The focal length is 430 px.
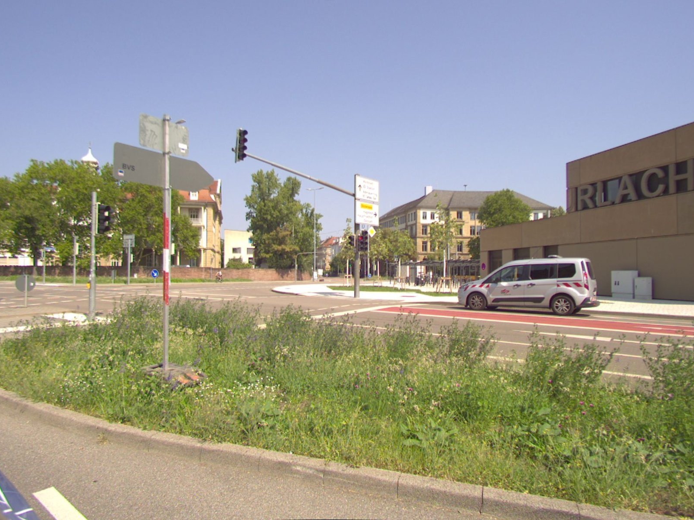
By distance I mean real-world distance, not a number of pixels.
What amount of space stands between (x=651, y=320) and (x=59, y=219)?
256ft

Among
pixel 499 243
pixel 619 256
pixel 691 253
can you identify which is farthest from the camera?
pixel 499 243

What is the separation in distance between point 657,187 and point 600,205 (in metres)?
3.26

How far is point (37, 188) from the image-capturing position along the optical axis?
209 ft

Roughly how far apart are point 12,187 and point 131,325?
260 ft

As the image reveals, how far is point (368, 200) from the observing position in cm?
2256

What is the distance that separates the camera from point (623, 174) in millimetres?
22175

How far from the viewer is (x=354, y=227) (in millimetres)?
22127

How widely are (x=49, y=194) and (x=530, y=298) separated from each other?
74.3 m

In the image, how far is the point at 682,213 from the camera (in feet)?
63.5

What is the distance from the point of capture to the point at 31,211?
49827 mm

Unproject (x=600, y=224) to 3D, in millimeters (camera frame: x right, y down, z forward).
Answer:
(13435, -1828, 23424)

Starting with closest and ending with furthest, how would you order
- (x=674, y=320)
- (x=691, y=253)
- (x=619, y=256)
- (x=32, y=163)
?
(x=674, y=320), (x=691, y=253), (x=619, y=256), (x=32, y=163)

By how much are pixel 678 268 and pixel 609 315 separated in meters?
8.69

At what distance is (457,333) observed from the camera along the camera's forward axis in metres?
9.94

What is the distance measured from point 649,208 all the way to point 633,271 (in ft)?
9.53

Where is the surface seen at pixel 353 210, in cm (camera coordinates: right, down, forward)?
(32, -234, 2123)

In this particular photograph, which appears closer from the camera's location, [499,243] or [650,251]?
[650,251]

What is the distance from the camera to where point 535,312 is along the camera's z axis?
14568 mm

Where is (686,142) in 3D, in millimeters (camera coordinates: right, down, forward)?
(14573, -4905, 19109)

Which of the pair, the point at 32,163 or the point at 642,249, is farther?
the point at 32,163

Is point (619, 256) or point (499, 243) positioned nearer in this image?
point (619, 256)

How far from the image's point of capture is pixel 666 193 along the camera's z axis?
796 inches
